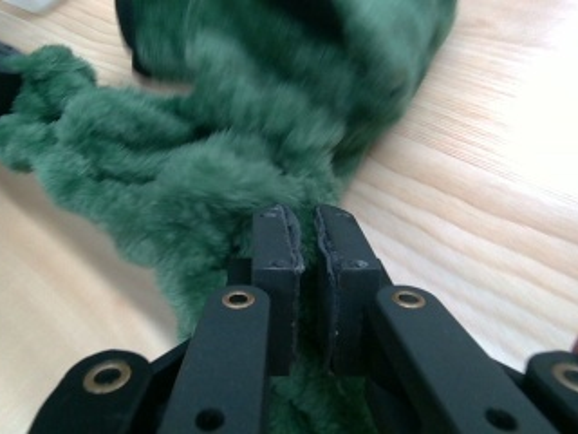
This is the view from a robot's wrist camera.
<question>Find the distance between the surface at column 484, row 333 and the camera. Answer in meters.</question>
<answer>0.134 metres from the camera.</answer>
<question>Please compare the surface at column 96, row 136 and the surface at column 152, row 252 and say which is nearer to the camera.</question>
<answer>The surface at column 152, row 252 is in front.</answer>
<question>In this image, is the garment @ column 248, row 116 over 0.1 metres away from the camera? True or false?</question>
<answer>true</answer>
